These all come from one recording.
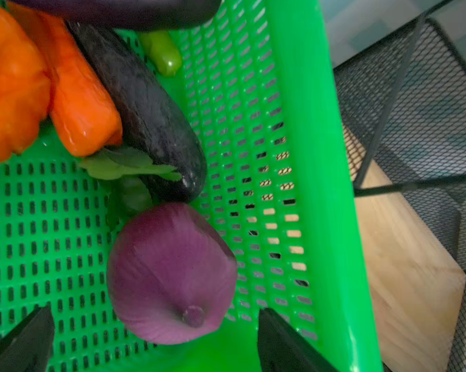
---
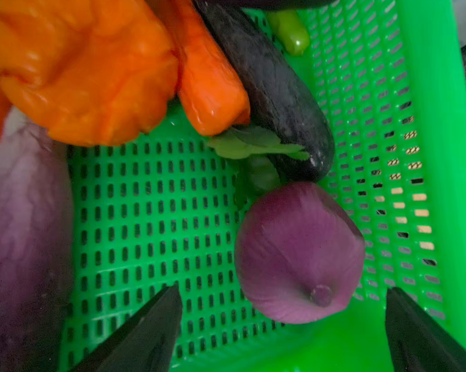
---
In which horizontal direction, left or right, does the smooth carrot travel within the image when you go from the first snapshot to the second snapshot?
right
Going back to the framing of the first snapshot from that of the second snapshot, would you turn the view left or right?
right
